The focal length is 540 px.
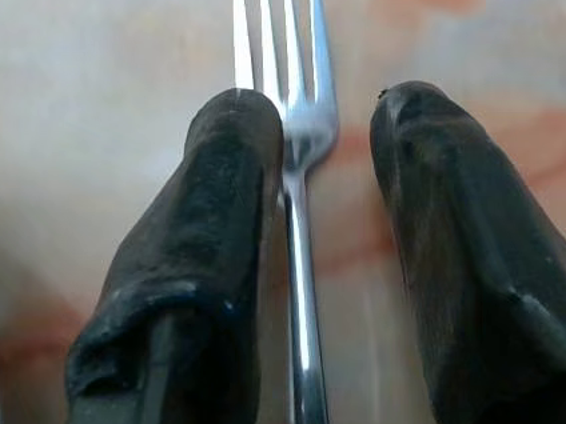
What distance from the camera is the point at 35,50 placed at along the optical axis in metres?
0.14

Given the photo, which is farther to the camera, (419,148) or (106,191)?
(106,191)

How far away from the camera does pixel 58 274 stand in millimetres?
112

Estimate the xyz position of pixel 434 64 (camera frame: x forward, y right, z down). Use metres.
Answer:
(0.136, 0.039, -0.038)

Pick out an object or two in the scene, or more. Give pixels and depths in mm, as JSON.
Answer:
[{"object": "fork", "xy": [290, 106], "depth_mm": 130}]

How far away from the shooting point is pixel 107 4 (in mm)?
151

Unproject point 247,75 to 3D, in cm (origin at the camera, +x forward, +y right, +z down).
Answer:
(13.4, -0.9, -3.4)

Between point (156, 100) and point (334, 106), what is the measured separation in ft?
0.14

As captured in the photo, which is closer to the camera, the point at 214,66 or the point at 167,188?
the point at 167,188

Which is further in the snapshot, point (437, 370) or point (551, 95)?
point (551, 95)

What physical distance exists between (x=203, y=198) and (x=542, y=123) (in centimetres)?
9.7

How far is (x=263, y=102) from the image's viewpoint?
110 millimetres

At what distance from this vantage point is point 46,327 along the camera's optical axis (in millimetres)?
107

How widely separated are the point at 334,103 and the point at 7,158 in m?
0.08

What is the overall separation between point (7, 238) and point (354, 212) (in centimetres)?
7.3

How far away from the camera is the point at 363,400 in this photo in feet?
0.30

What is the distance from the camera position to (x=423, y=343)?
3.35 inches

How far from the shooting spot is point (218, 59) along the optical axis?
138mm
